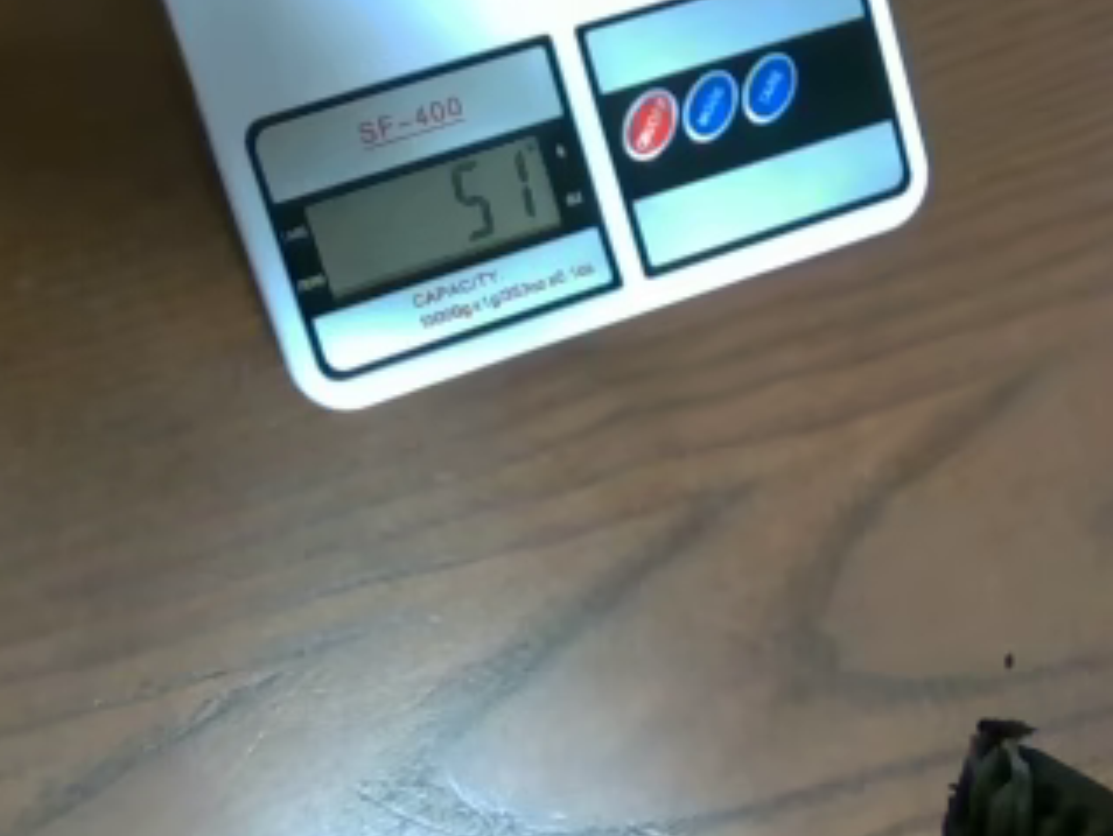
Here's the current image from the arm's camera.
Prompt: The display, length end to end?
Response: around 5.0 cm

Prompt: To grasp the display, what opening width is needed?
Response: around 2.1 cm

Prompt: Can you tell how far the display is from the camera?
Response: around 23.9 cm

